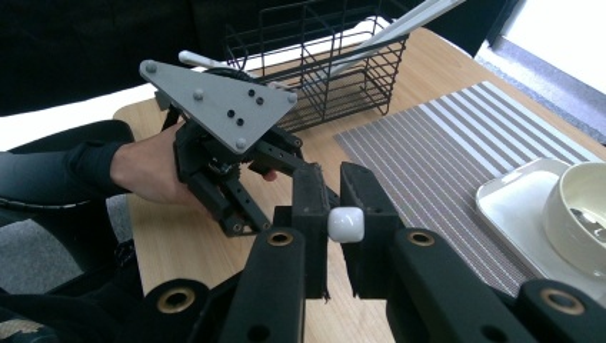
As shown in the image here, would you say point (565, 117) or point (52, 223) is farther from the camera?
point (565, 117)

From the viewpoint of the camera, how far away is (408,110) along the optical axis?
468 mm

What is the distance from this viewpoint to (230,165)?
0.768 ft

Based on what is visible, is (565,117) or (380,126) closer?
(380,126)

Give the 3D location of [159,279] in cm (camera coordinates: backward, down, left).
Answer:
(-30.9, 10.8, 14.3)

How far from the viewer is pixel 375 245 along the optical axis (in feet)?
0.255

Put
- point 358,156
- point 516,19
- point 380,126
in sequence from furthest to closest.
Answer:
point 516,19, point 380,126, point 358,156

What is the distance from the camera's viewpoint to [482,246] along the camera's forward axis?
33.1 centimetres

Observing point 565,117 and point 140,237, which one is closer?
point 140,237

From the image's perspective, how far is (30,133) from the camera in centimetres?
131.0

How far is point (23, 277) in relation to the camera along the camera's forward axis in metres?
0.924

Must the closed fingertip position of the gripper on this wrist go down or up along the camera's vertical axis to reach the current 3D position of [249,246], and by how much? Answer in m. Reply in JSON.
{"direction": "down", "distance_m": 0.074}

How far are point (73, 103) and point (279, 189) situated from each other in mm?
1162

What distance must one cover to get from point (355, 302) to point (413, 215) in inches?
4.84

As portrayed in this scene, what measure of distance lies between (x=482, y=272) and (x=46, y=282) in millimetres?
1144

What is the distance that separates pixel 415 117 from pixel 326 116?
5.14 inches

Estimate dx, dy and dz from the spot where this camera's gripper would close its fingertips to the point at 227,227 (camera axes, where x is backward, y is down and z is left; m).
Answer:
(-0.111, 0.034, 0.062)

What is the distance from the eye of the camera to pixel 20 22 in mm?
899

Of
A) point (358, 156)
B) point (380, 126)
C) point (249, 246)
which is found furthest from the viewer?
point (380, 126)

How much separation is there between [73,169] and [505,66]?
6.355 feet

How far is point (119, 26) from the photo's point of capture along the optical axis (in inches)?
40.41

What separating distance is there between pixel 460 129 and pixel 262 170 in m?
0.311

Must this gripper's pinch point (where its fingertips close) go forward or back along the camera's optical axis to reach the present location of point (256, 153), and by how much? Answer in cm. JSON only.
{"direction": "forward", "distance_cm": 13.9}

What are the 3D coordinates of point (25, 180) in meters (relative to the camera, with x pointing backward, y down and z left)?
(-0.289, 0.009, 0.260)

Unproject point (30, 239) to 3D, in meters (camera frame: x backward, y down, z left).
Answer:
(-1.002, 0.222, 0.882)

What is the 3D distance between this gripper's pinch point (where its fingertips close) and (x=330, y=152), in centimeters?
30.6

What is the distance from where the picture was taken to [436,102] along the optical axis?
1.578 feet
